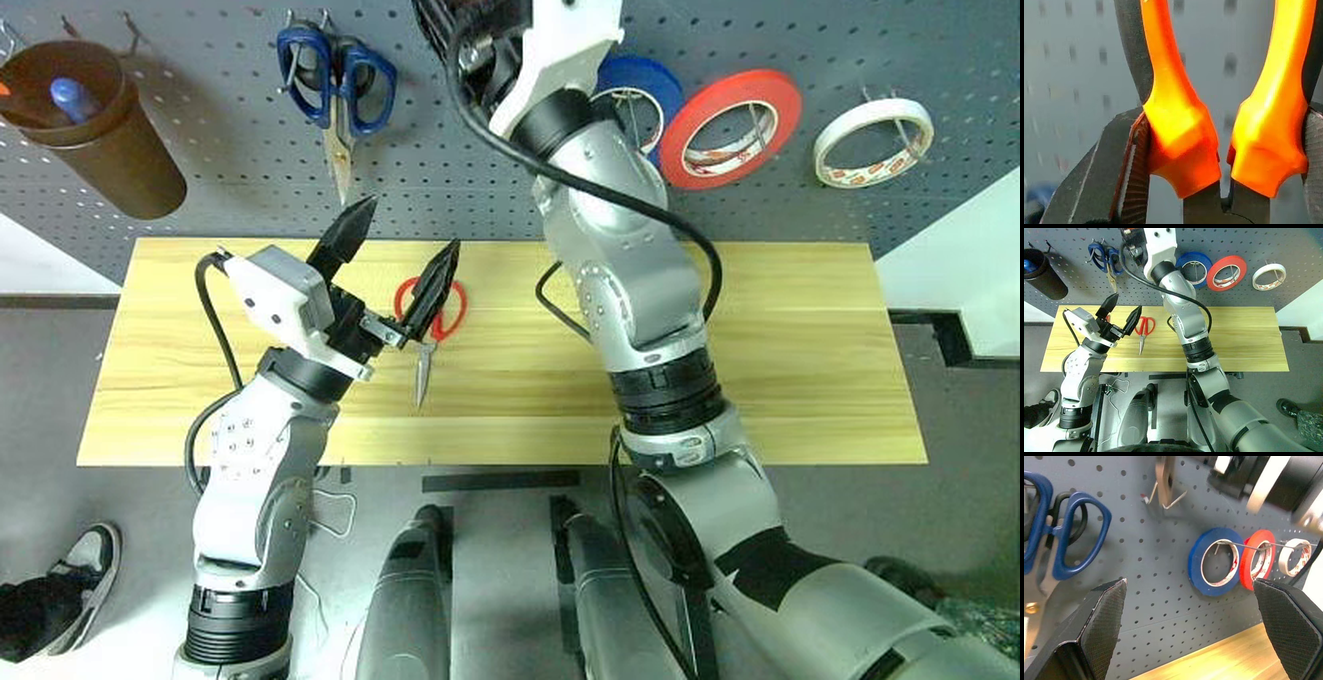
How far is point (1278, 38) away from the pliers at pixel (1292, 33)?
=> ~4 mm
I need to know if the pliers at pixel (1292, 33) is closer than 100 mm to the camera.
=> yes
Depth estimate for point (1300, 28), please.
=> ~75 mm
